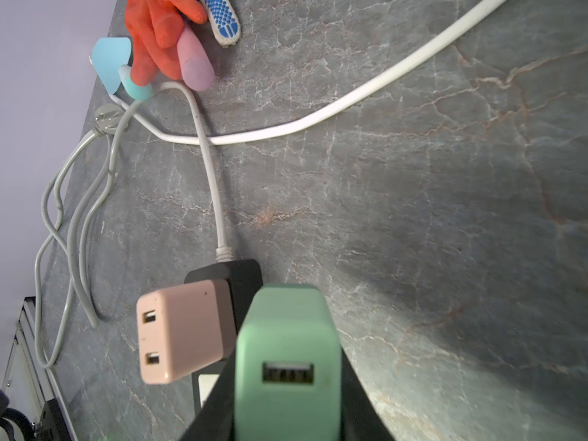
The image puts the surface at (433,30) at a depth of 5.4 inches.
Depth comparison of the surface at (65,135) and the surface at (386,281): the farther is the surface at (65,135).
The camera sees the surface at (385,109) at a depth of 5.8 inches.
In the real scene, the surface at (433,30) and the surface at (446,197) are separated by 3.5 inches, point to point.
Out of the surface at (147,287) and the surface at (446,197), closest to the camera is the surface at (446,197).
